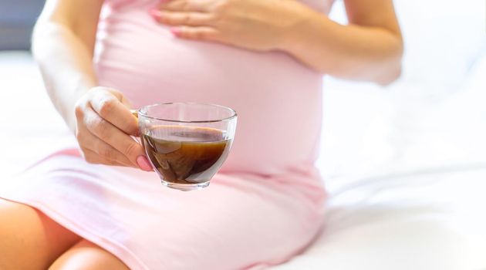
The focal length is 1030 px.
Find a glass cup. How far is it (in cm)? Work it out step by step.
Pixel: (187, 141)
Edges: (140, 139), (231, 143)
Span in pixels = sqrt((231 - 140)^2 + (143 - 139)^2) = 91 px
Actual span ≈ 8.1 cm
Distance = focal length * actual span / span in pixels = 1030 * 8.1 / 91 = 91.7 cm
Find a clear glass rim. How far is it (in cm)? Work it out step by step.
Pixel: (187, 121)
Edges: (137, 111), (237, 114)
Span in pixels = sqrt((237 - 137)^2 + (114 - 111)^2) = 100 px
Actual span ≈ 9.1 cm
Distance = focal length * actual span / span in pixels = 1030 * 9.1 / 100 = 93.7 cm
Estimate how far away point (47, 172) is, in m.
1.13
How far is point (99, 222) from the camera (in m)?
1.04
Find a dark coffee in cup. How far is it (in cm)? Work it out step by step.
Pixel: (186, 152)
Edges: (145, 149), (227, 155)
Span in pixels = sqrt((227 - 145)^2 + (155 - 149)^2) = 82 px
Actual span ≈ 7.4 cm
Distance = focal length * actual span / span in pixels = 1030 * 7.4 / 82 = 93.0 cm
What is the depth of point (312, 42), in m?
1.17
